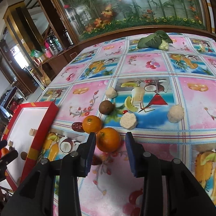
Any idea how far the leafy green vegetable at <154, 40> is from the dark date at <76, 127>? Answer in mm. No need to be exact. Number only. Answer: 368
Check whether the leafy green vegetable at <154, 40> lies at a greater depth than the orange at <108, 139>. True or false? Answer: True.
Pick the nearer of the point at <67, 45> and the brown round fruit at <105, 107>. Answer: brown round fruit at <105, 107>
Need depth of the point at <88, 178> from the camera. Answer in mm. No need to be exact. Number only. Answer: 121
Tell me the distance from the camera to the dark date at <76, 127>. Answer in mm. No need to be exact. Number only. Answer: 171
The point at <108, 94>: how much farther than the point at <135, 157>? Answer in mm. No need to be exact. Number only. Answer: 129
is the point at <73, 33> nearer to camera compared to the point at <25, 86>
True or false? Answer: True.
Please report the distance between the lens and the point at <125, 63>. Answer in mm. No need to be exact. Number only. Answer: 288
